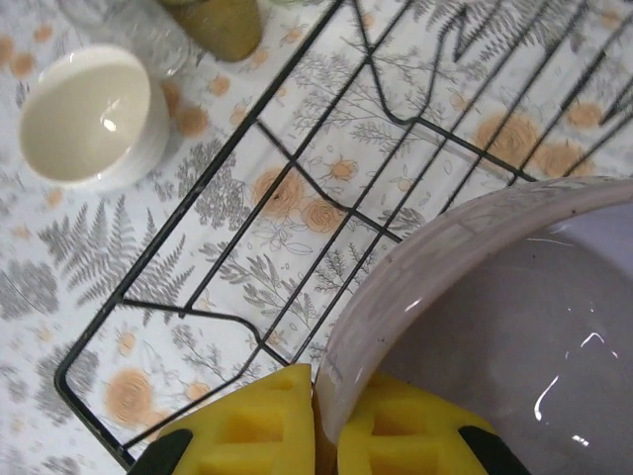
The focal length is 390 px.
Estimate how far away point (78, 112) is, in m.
0.33
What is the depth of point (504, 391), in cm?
12.6
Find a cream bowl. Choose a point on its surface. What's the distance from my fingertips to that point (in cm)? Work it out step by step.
Where the fingertips would meet: at (324, 384), depth ≈ 9.3 cm
Cream bowl: at (95, 116), depth ≈ 34.5 cm
Forward = object depth − fingertip depth = 34.5 − 9.3 = 25.2 cm
Right of the fingertips ≈ -20.3 cm
Down from the fingertips ≈ -14.5 cm
Distance = √(forward² + right² + down²) = √(25.2² + (-20.3)² + (-14.5)²) = 35.5 cm
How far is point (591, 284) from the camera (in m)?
0.11
